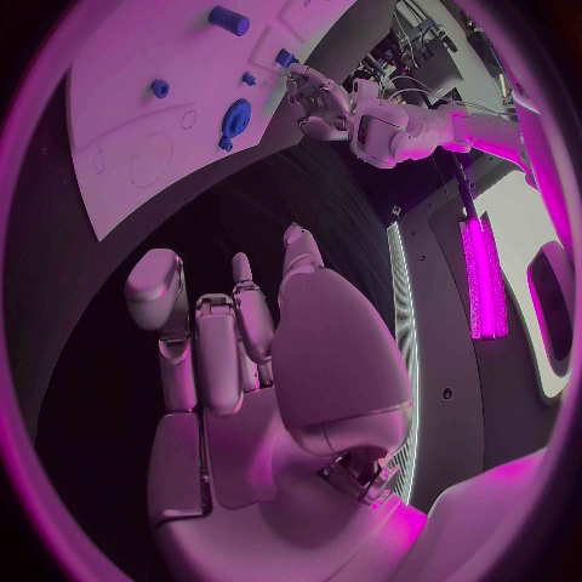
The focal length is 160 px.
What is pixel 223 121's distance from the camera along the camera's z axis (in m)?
0.182

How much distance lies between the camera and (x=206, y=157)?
0.214 m

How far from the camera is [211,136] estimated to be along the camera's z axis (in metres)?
0.188

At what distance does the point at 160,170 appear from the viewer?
15.0 centimetres

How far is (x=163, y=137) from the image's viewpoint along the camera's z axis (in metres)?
0.120

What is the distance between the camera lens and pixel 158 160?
0.446 feet
